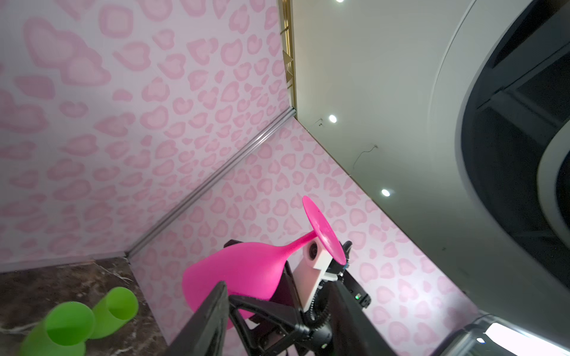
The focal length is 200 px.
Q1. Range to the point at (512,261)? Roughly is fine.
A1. Estimated at 193 cm.

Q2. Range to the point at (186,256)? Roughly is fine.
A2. Estimated at 87 cm.

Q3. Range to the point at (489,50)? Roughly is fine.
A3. Estimated at 113 cm.

